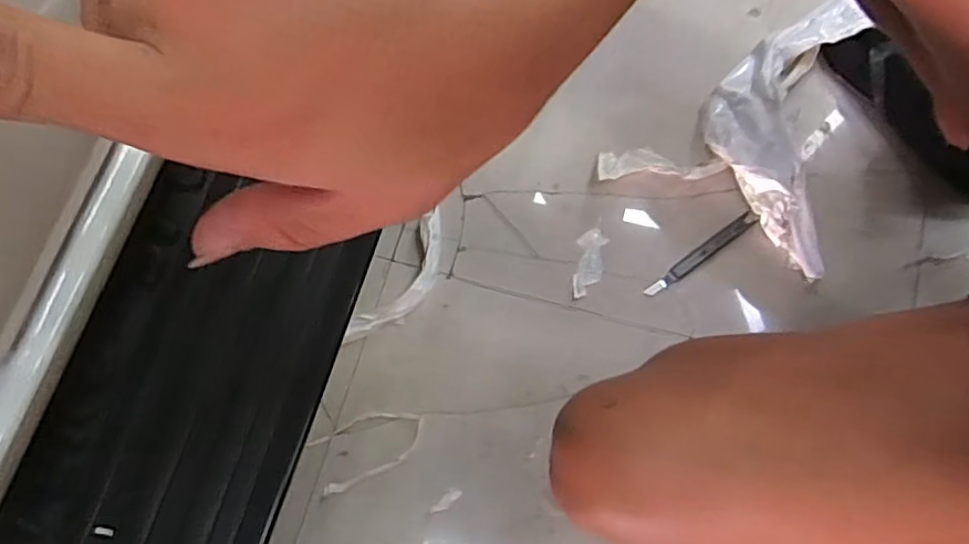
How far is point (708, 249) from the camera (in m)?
0.745
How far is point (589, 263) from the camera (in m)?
0.754
